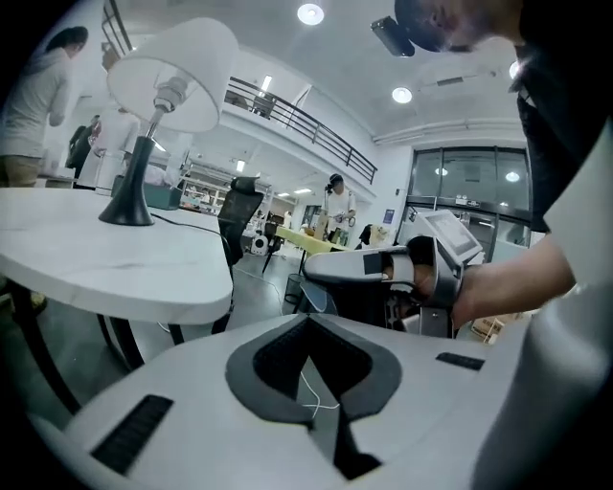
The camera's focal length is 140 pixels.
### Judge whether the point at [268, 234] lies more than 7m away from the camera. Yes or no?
no

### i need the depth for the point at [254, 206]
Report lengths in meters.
I'd say 1.18m.

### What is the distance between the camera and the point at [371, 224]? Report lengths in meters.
Maybe 4.46m.

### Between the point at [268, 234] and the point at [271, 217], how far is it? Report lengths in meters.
Estimated: 0.42m.

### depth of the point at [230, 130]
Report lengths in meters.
It's about 2.33m away.

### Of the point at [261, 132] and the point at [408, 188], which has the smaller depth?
I'd say the point at [261, 132].

